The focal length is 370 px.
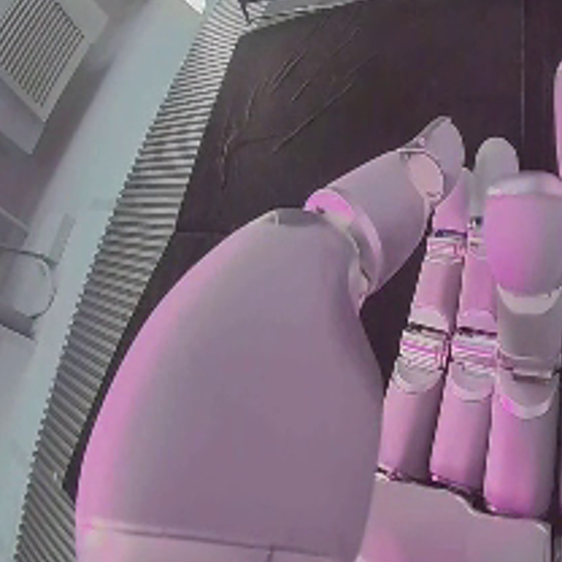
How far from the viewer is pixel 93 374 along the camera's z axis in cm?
114.1

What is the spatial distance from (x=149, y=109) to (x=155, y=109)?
42mm

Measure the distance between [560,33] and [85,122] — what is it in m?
2.14

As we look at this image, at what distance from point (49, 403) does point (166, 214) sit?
695mm

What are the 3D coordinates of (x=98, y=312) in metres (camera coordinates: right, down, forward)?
(-0.645, 0.088, 1.239)

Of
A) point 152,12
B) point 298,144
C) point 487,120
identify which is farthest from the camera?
point 152,12

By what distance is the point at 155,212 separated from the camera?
1.30 m

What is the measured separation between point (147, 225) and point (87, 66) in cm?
126.2

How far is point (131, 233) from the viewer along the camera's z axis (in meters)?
1.32

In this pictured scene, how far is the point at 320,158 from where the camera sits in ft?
3.25

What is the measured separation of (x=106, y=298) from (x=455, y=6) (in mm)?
1382

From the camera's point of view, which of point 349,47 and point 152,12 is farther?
point 152,12

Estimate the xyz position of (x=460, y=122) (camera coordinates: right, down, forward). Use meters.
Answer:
(0.425, -0.310, 0.782)

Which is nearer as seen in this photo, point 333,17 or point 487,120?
point 487,120

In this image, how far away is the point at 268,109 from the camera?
1191mm

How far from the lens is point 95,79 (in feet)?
6.56

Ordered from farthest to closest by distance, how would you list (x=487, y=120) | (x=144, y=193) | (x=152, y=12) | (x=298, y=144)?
(x=152, y=12) > (x=144, y=193) > (x=298, y=144) > (x=487, y=120)

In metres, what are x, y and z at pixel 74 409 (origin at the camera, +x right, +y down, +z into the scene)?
(-0.697, 0.335, 1.127)

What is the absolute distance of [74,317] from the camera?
1289 millimetres

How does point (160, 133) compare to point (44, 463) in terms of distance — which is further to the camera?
point (160, 133)

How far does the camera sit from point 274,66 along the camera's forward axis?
1.28 meters

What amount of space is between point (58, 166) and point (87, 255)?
2.339 feet

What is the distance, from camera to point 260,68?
1.32 meters
